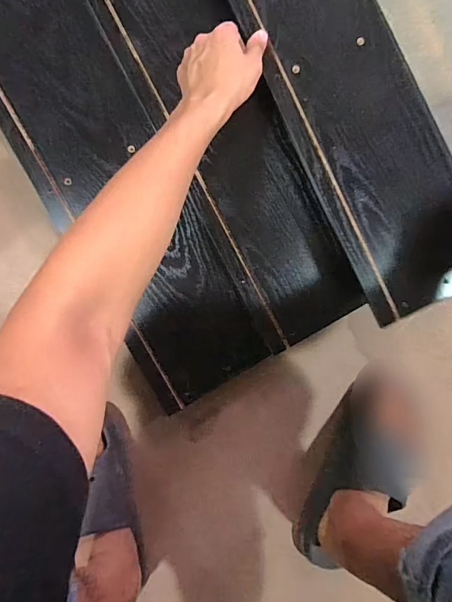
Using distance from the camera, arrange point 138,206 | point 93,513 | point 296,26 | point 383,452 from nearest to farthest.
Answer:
point 138,206, point 296,26, point 93,513, point 383,452

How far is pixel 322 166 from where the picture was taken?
0.474m

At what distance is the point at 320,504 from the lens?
24.85 inches

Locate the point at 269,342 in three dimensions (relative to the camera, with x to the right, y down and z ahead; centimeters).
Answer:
(6.2, 5.0, 56.7)

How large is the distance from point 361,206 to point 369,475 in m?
0.387

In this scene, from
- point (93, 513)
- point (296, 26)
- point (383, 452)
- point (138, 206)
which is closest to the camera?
point (138, 206)

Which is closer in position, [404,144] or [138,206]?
[138,206]

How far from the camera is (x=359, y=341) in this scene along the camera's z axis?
0.612 metres

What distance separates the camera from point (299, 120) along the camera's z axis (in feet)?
1.523

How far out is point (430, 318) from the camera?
0.611 meters

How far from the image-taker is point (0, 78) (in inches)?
19.14

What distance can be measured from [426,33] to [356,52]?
301 millimetres

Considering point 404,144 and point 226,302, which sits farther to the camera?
point 226,302

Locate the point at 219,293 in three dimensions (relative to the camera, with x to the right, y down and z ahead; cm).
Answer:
(-0.7, -1.5, 55.9)

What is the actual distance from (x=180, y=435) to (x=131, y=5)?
58.5cm

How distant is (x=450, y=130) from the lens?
0.657m

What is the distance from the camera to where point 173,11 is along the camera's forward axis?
1.533 feet

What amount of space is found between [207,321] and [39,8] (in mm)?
468

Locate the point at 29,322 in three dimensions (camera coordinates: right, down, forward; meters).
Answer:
(-0.112, 0.009, 0.243)

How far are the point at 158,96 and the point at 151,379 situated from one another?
1.251ft

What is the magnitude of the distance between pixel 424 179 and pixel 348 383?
0.319 metres

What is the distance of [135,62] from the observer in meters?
0.484

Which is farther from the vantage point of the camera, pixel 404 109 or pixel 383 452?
pixel 383 452
